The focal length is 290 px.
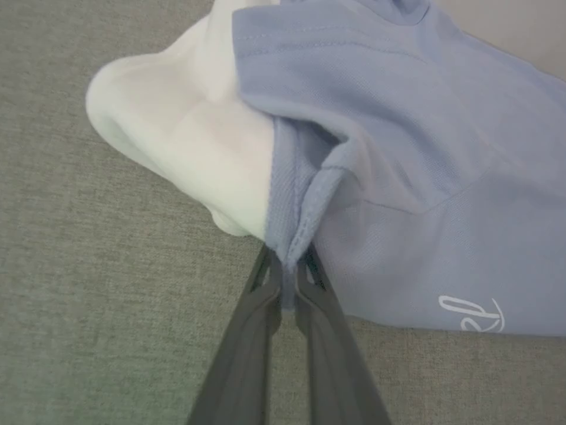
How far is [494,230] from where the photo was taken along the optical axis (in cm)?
16.2

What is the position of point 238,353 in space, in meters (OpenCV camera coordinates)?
(-0.009, 0.029, 0.062)

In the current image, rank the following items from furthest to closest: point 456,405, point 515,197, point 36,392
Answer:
point 515,197 → point 456,405 → point 36,392

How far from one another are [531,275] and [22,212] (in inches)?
9.98

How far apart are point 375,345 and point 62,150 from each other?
0.541 ft

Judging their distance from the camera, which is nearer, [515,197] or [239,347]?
[239,347]

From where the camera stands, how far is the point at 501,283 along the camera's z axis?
15.1 centimetres

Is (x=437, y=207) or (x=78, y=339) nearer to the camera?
(x=78, y=339)

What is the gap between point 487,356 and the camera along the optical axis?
14.7 centimetres

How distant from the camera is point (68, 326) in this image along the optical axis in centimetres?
11.1

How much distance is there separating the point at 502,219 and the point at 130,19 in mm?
252

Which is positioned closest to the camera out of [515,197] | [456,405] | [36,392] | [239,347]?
[239,347]

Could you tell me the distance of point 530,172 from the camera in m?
0.187

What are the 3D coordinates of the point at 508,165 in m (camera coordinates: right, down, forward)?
(0.146, -0.030, 0.178)

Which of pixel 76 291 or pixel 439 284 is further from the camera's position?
pixel 439 284

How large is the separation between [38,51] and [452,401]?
27.1cm

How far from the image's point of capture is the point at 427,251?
14.5 centimetres

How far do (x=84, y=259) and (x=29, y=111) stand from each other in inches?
2.98

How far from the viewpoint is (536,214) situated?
0.175 metres

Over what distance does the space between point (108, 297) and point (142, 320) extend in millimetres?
16

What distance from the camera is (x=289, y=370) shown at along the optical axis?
12.3cm

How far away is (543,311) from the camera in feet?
0.500

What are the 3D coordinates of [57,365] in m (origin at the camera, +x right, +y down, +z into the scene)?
(-0.081, 0.055, 0.107)
